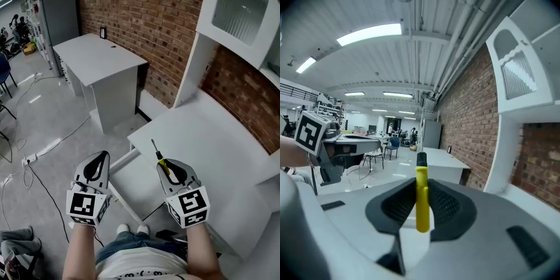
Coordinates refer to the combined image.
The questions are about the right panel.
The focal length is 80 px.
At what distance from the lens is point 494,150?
63.4 centimetres

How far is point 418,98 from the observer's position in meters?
3.980

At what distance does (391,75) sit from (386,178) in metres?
3.072

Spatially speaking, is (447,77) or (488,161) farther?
(447,77)

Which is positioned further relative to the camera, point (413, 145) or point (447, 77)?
point (413, 145)

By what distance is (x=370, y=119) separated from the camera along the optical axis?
4538 millimetres

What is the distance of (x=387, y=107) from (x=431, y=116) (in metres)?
2.776

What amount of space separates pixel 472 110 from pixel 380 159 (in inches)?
116.40

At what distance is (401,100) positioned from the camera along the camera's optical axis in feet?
14.029

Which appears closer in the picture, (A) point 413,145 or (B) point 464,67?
(B) point 464,67

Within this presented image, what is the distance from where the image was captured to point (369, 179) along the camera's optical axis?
1527mm

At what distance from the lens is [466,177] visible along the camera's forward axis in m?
1.028

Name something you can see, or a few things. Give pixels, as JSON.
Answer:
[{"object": "yellow handle", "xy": [421, 202]}]

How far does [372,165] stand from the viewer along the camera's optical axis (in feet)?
7.047

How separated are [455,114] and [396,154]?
262.5 centimetres

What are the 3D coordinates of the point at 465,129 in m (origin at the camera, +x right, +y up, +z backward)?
(0.739, 0.174, -1.223)

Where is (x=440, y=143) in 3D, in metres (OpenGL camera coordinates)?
(0.646, -0.114, -2.560)

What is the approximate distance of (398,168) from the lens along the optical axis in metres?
2.323
